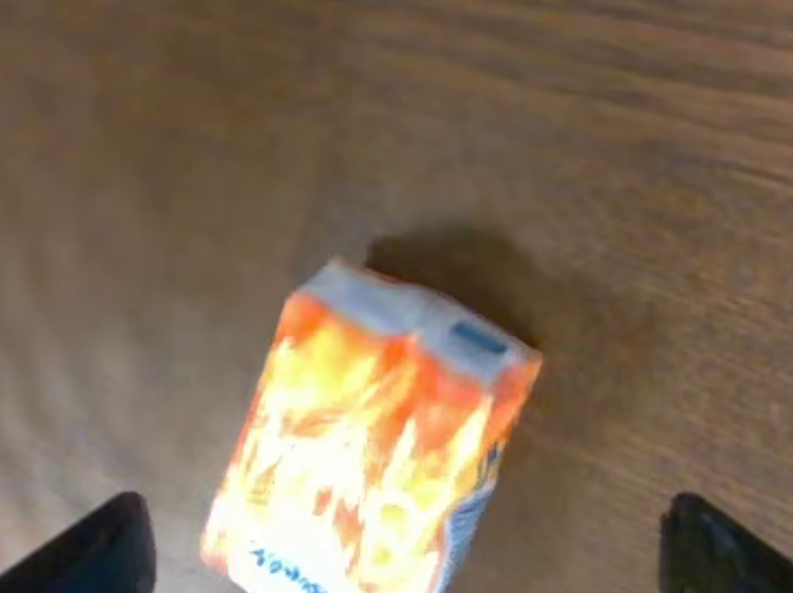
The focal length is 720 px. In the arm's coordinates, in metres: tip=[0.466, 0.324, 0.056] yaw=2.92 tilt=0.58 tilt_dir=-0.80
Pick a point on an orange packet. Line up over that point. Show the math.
Orange packet: at (394, 385)
Going straight down, the gripper lands at: (515, 427)
Error right in the picture ~ -0.022 m
Error up in the picture ~ 0.007 m
Picture right, in the arm's axes = (cos(yaw), sin(yaw)) = (cos(2.92), sin(2.92)) = (-0.976, 0.220)
Picture up, in the arm's axes = (-sin(yaw), cos(yaw)) = (-0.220, -0.976)
Move = error right * picture right + error up * picture up = -0.022 * (-0.976, 0.220) + 0.007 * (-0.220, -0.976) = (0.020, -0.012) m
Goal = tip + move = (0.466, 0.324) + (0.020, -0.012) = (0.486, 0.312) m
Length of the move = sqrt(0.020**2 + (-0.012)**2) = 0.023 m
Lined up before moving (within 0.02 m)? 0.023 >= 0.02, so no
